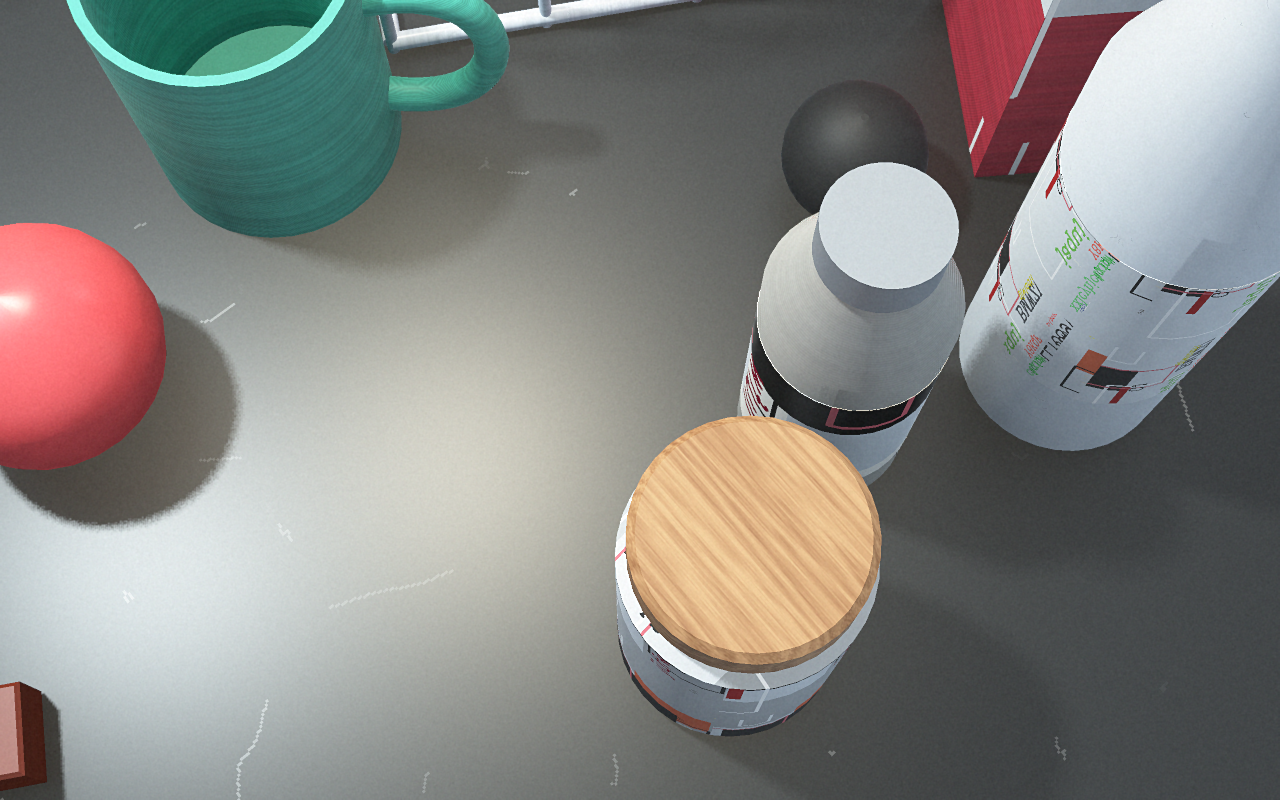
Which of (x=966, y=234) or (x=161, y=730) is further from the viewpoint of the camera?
(x=966, y=234)

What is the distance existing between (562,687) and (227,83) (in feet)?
0.59

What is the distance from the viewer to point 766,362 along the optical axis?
38.1cm

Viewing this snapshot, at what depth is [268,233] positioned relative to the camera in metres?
0.47

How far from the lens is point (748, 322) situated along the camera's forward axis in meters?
0.46

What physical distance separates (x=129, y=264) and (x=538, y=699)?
162 mm

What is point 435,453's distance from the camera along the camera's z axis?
44.8 centimetres

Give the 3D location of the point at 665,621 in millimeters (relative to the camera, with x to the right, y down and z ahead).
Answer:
(5, 47, 329)

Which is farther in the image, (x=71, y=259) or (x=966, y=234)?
(x=966, y=234)

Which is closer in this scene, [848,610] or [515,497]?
[848,610]

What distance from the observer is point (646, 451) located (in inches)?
17.65

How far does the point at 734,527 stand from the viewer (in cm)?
33.5

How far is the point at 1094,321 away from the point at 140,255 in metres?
0.28

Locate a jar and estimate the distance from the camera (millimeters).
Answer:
[743, 573], 332 millimeters

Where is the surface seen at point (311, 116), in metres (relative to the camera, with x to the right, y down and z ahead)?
(-0.088, -0.076, 0.418)

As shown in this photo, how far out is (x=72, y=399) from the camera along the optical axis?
15.67 inches

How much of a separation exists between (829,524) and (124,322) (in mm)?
195

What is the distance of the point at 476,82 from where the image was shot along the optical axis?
17.68 inches

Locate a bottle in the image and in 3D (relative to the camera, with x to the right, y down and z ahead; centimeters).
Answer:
[858,314], at (4.8, -1.9, 34.4)
